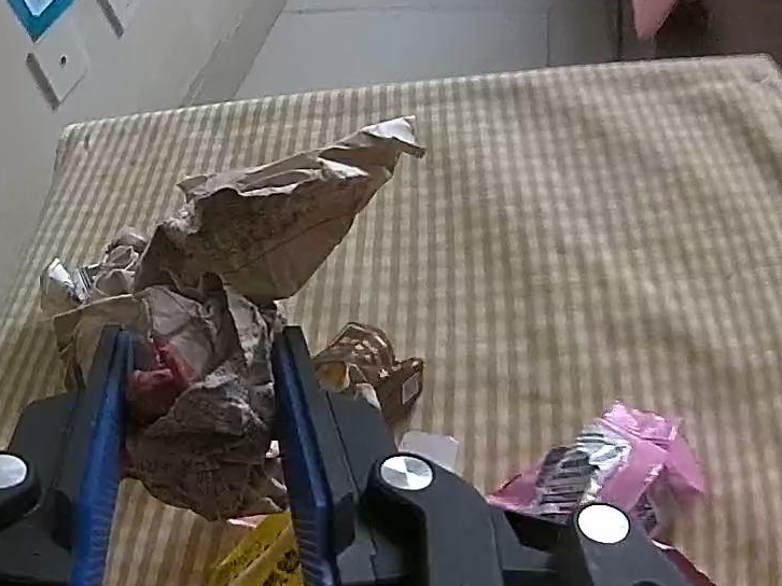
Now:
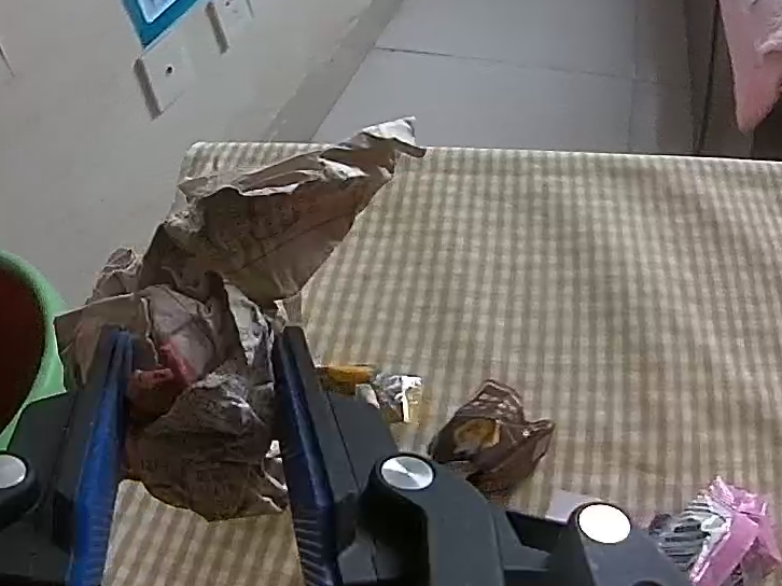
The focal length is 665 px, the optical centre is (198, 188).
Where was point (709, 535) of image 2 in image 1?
[598, 469]
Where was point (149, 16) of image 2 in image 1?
[35, 10]
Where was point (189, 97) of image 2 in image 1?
[87, 84]
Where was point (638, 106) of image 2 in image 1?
[553, 34]
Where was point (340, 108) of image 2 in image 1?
[254, 75]
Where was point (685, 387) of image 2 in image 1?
[577, 308]
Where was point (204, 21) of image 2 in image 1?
[94, 7]
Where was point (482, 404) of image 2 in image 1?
[339, 348]
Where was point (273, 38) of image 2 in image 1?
[171, 15]
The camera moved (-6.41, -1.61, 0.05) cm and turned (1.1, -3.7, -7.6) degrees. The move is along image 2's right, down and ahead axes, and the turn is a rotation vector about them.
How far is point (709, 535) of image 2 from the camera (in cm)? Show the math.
Match in image 1: (598, 469)
Lens distortion: too large to triangulate
Estimated depth ≈ 17.7 cm
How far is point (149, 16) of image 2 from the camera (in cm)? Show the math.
Match in image 1: (35, 10)
Lens distortion: too large to triangulate
Estimated depth ≈ 86.0 cm
